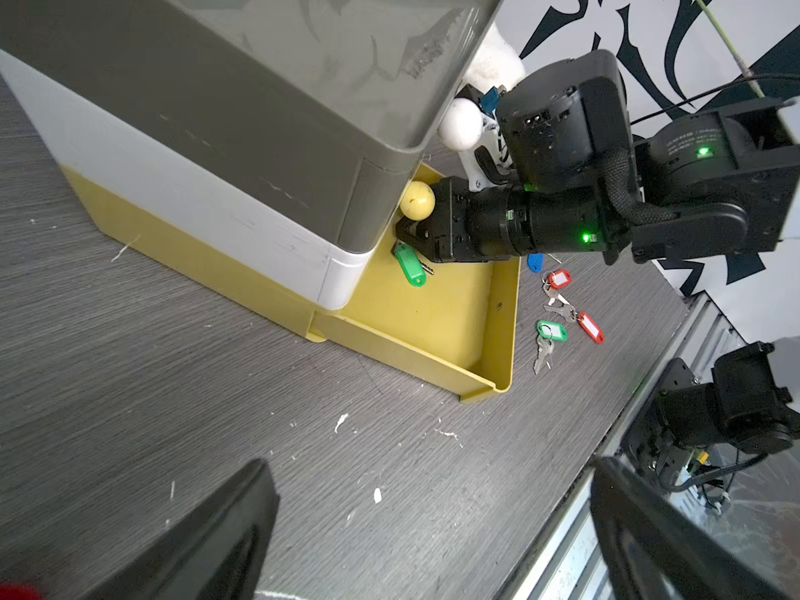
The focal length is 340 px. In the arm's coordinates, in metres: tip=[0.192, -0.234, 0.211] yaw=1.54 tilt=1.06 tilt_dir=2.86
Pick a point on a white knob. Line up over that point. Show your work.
White knob: at (459, 130)
Spot straight below the gripper: (318, 494)
Error right in the image ≈ 0.035 m
Error up in the image ≈ 0.196 m
Image right, in the arm's axes = (cos(yaw), sin(yaw)) = (cos(1.54), sin(1.54)) = (0.031, 1.000)
Image up, in the arm's axes = (-sin(yaw), cos(yaw)) = (-1.000, 0.031)
Move = error right · image right + error up · image up = 0.035 · (0.031, 1.000) + 0.196 · (-1.000, 0.031) = (-0.195, 0.041) m
Goal = tip + move = (0.192, -0.234) + (-0.195, 0.041) = (-0.003, -0.193) m
Length of the move = √((-0.195)² + 0.041²) = 0.199 m
Already lined up (within 0.02 m)? 0.199 ≥ 0.02, so no
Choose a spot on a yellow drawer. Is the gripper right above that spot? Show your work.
Yellow drawer: at (436, 321)
Spot straight below the gripper: (318, 494)
Error right in the image ≈ 0.098 m
Error up in the image ≈ 0.150 m
Image right, in the arm's axes = (cos(yaw), sin(yaw)) = (cos(1.54), sin(1.54)) = (0.031, 1.000)
Image up, in the arm's axes = (-sin(yaw), cos(yaw)) = (-1.000, 0.031)
Move = error right · image right + error up · image up = 0.098 · (0.031, 1.000) + 0.150 · (-1.000, 0.031) = (-0.147, 0.103) m
Goal = tip + move = (0.192, -0.234) + (-0.147, 0.103) = (0.045, -0.131) m
Length of the move = √((-0.147)² + 0.103²) = 0.179 m
Lined up (within 0.02 m)? 0.179 ≥ 0.02, so no
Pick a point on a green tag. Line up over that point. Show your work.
Green tag: at (409, 265)
Spot straight below the gripper: (318, 494)
Error right in the image ≈ 0.060 m
Error up in the image ≈ 0.198 m
Image right, in the arm's axes = (cos(yaw), sin(yaw)) = (cos(1.54), sin(1.54)) = (0.031, 1.000)
Image up, in the arm's axes = (-sin(yaw), cos(yaw)) = (-1.000, 0.031)
Move = error right · image right + error up · image up = 0.060 · (0.031, 1.000) + 0.198 · (-1.000, 0.031) = (-0.196, 0.066) m
Goal = tip + move = (0.192, -0.234) + (-0.196, 0.066) = (-0.004, -0.168) m
Length of the move = √((-0.196)² + 0.066²) = 0.207 m
Already lined up (within 0.02 m)? 0.207 ≥ 0.02, so no
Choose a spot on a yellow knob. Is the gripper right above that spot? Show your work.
Yellow knob: at (416, 200)
Spot straight below the gripper: (318, 494)
Error right in the image ≈ 0.028 m
Error up in the image ≈ 0.186 m
Image right, in the arm's axes = (cos(yaw), sin(yaw)) = (cos(1.54), sin(1.54)) = (0.031, 1.000)
Image up, in the arm's axes = (-sin(yaw), cos(yaw)) = (-1.000, 0.031)
Move = error right · image right + error up · image up = 0.028 · (0.031, 1.000) + 0.186 · (-1.000, 0.031) = (-0.185, 0.034) m
Goal = tip + move = (0.192, -0.234) + (-0.185, 0.034) = (0.007, -0.200) m
Length of the move = √((-0.185)² + 0.034²) = 0.188 m
Lined up (within 0.02 m)? 0.188 ≥ 0.02, so no
